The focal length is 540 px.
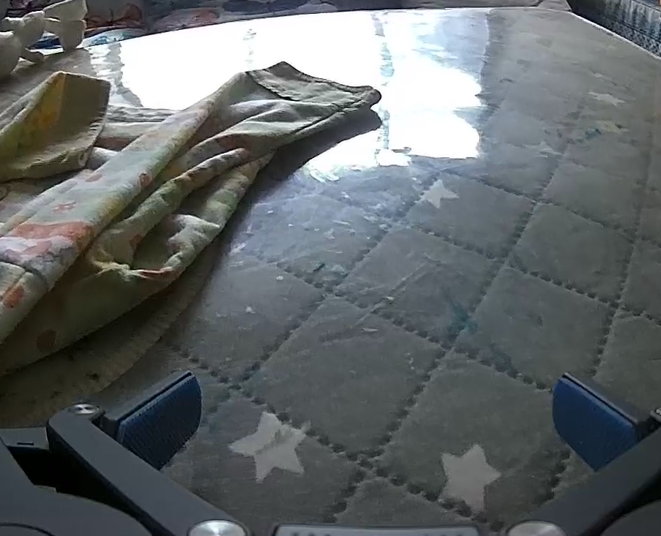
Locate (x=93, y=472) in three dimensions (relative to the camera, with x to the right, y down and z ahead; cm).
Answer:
(-3.5, 3.0, 7.1)

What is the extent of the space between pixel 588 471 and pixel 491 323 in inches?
2.82

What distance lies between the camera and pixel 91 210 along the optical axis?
0.217 m

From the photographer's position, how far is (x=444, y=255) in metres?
0.237

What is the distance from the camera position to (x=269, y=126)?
0.306 meters

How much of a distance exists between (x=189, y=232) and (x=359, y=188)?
0.310 ft

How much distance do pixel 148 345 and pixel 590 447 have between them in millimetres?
159

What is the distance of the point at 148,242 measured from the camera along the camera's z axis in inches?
9.34

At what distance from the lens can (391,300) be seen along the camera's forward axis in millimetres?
217

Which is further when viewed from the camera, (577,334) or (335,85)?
(335,85)

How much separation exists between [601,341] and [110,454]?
0.598 ft

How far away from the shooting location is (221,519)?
0.205 feet

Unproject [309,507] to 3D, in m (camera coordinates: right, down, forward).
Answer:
(-0.007, 0.071, 0.150)

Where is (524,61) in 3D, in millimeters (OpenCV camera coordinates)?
(174, -188, 445)

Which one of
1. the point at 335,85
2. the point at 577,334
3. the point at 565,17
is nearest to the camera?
the point at 577,334

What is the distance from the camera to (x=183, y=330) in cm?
20.7

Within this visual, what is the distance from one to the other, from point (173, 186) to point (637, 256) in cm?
22.6

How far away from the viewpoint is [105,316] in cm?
20.0

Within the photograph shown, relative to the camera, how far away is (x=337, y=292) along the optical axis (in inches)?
8.71

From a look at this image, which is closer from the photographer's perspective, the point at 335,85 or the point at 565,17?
the point at 335,85

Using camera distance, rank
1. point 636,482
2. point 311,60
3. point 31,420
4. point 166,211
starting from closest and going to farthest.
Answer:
1. point 636,482
2. point 31,420
3. point 166,211
4. point 311,60

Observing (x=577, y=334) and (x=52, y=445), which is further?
(x=577, y=334)

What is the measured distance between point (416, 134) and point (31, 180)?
0.797 ft
